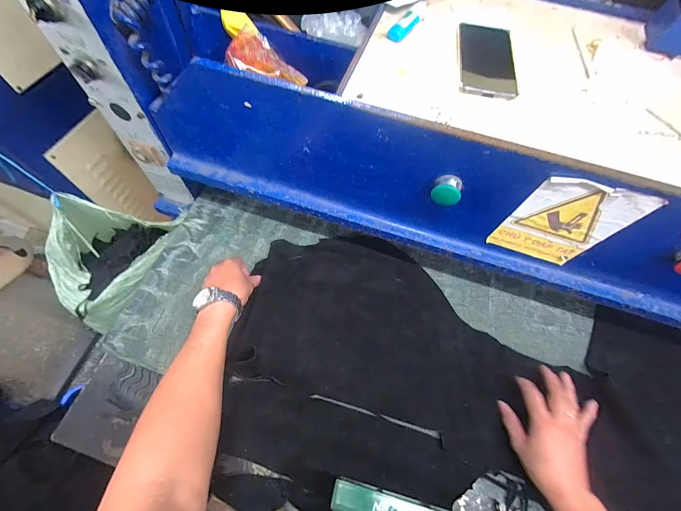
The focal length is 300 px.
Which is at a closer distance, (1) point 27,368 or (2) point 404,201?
(2) point 404,201

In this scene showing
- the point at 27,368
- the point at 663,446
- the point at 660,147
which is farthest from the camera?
the point at 27,368

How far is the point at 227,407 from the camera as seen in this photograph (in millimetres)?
498

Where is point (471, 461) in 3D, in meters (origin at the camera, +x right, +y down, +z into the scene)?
(0.207, 0.325, 0.474)

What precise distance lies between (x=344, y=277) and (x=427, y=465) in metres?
0.341

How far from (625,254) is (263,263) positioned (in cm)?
58.9

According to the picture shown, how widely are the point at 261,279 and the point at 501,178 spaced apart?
43.3 centimetres

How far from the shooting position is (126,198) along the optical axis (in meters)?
1.251

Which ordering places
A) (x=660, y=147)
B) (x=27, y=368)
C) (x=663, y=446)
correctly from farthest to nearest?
1. (x=27, y=368)
2. (x=663, y=446)
3. (x=660, y=147)

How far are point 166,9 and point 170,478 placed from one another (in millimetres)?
610

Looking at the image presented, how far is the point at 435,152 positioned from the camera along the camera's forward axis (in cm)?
38.3

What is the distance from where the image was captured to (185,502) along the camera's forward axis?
26.4 centimetres

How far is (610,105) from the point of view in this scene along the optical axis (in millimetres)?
410

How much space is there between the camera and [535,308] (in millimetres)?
604

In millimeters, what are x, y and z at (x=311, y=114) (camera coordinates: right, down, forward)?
(-38, -185, 393)

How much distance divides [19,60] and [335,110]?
3.237 ft

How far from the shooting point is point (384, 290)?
60.3cm

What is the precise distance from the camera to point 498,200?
16.47 inches

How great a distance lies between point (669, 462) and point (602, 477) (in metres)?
0.099

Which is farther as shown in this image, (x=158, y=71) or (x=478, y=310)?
(x=478, y=310)

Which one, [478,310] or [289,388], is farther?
[478,310]

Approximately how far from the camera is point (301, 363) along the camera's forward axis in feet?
1.723

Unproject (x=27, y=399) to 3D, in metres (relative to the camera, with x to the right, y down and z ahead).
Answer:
(-1.264, 0.582, 1.219)
